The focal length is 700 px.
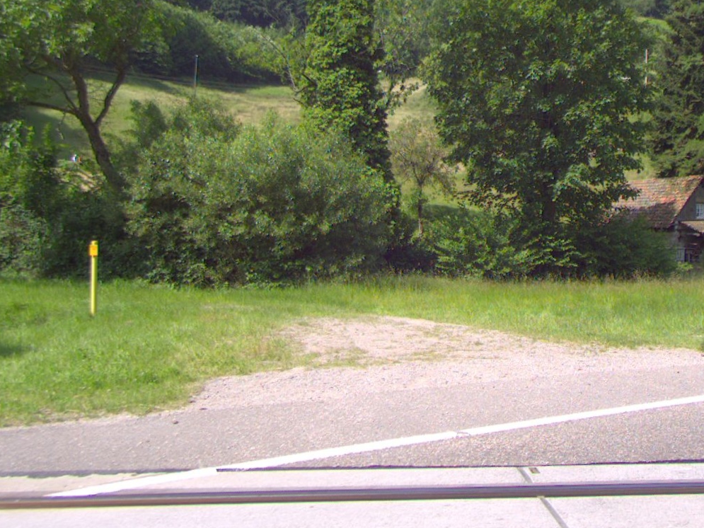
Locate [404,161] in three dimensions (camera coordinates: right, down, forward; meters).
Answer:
(4.67, -8.70, 60.88)

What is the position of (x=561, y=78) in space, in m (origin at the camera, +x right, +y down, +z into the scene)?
(8.52, -7.21, 27.35)

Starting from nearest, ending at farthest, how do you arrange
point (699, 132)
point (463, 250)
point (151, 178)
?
point (151, 178)
point (463, 250)
point (699, 132)

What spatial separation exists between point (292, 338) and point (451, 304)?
7366 millimetres

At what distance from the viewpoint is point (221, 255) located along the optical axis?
69.4 feet

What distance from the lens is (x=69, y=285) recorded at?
66.0 ft

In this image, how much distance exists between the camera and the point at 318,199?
18.8 meters

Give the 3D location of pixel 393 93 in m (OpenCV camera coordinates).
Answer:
(1.68, -6.63, 27.90)

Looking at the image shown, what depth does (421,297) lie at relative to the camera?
1707cm

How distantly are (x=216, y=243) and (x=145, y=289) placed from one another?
8.89 feet

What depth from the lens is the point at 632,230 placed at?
93.3 feet

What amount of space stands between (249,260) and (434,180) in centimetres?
5678

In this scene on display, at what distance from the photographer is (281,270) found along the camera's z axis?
19.6m

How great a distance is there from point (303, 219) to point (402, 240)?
11448 mm

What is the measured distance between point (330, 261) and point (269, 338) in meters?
9.44

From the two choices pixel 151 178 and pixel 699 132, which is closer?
pixel 151 178

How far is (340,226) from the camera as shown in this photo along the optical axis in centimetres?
1916

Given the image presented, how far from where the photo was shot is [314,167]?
719 inches

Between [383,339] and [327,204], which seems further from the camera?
[327,204]

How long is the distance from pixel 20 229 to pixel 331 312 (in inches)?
643

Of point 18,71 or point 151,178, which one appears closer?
point 151,178

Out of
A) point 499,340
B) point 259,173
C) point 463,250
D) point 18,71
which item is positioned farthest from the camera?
point 463,250

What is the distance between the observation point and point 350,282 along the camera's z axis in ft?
58.7
